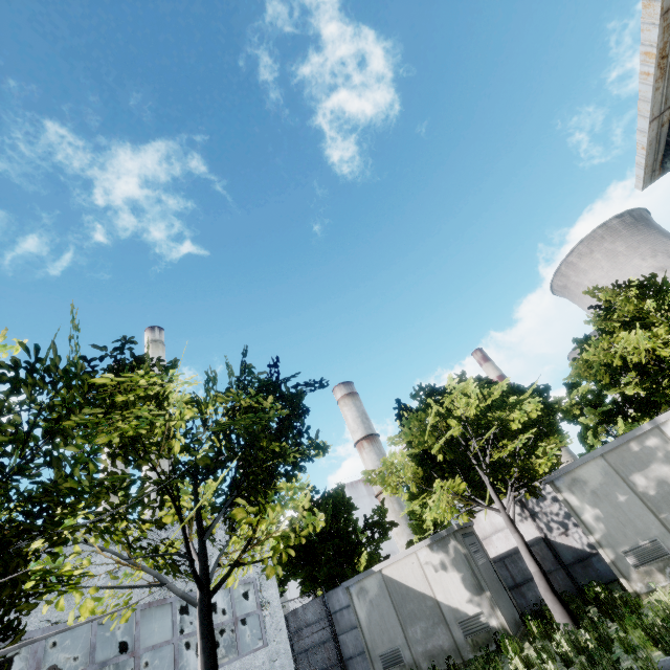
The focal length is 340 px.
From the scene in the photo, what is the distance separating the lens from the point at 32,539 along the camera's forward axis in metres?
4.69

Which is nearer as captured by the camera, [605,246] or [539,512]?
[539,512]

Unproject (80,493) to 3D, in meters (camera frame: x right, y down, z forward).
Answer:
(-3.01, 1.87, 3.96)

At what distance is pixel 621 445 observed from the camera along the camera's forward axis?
34.1 ft

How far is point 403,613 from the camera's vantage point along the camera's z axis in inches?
482

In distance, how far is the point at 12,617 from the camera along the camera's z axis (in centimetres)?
919

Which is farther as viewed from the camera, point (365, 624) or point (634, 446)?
point (365, 624)

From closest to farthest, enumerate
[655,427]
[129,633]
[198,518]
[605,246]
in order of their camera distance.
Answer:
[198,518] → [655,427] → [129,633] → [605,246]

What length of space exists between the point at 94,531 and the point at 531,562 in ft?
37.9

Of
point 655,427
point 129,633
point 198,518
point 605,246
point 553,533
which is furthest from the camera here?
point 605,246

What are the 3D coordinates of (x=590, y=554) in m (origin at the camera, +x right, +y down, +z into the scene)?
(9.66, 8.28, 12.64)

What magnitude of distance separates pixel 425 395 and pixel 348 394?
6640 cm

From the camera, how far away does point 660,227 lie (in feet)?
233

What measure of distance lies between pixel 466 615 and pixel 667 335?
13.8 meters

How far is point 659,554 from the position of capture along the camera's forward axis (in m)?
9.18

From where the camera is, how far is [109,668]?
20.3 m

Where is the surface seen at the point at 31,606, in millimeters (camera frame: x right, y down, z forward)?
(-4138, 3709, 4574)

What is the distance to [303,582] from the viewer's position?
20.6 m

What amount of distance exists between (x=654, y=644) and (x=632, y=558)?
409 cm

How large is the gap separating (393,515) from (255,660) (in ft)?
176

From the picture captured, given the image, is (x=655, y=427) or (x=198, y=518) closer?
(x=198, y=518)

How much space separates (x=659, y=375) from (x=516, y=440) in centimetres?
708

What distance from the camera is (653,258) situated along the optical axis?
66.5 m
